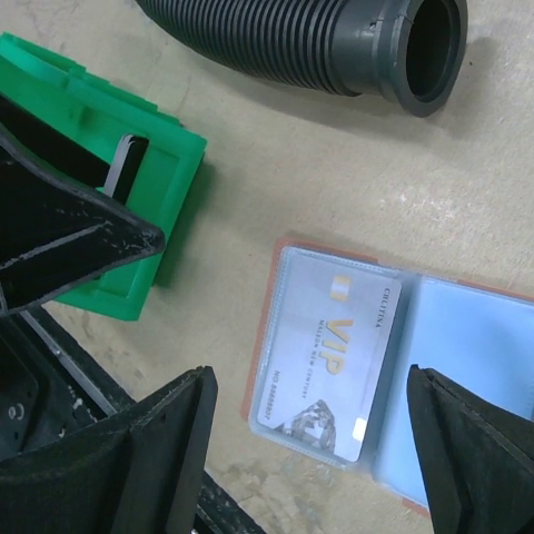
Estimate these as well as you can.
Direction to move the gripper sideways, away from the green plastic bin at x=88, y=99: right.
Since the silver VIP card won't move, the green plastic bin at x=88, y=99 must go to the right in the image to meet it.
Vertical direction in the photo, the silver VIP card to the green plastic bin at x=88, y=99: up.
